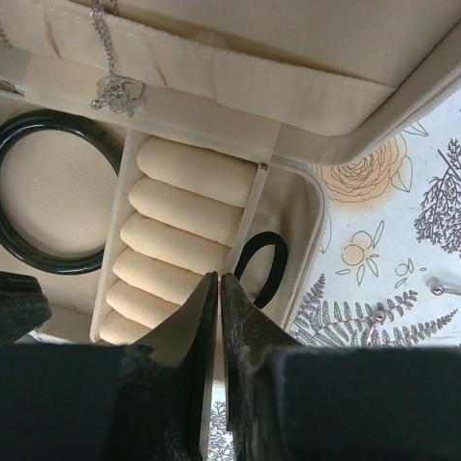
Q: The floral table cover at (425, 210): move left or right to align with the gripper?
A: left
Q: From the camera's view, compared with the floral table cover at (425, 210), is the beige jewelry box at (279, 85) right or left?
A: left
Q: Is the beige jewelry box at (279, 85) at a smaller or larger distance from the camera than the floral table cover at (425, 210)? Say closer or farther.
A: closer
